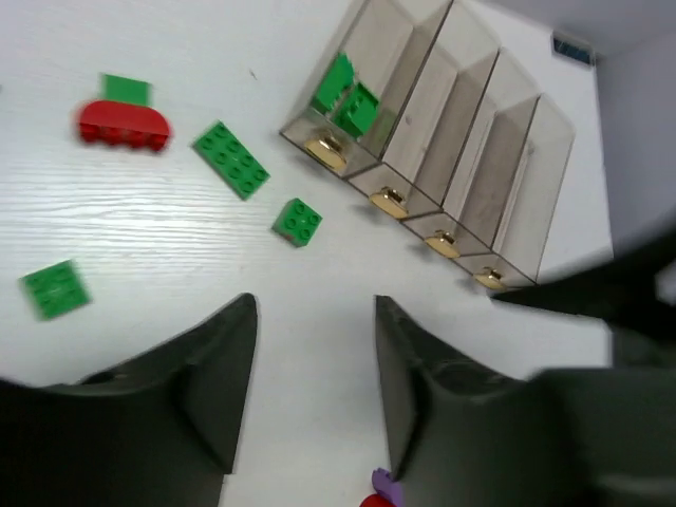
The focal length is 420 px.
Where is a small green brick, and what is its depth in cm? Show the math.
Location: (298, 222)
Edge pixels: (286, 239), (309, 206)
Apparent span = √((309 - 286)² + (239 - 206)²) = 40 px
Real span ≈ 3.6 cm
Distance = focal length × real span / apparent span = 420 × 3.6 / 40 = 37.8 cm
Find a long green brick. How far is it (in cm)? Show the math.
Location: (230, 158)
Edge pixels: (205, 132), (257, 189)
Apparent span = √((257 - 205)² + (189 - 132)²) = 77 px
Real span ≈ 6.3 cm
Distance = focal length × real span / apparent span = 420 × 6.3 / 77 = 34.4 cm
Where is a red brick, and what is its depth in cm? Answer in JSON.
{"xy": [125, 120], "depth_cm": 29.3}
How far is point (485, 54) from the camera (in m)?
0.474
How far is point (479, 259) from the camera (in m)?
0.447
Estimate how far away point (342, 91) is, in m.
0.396
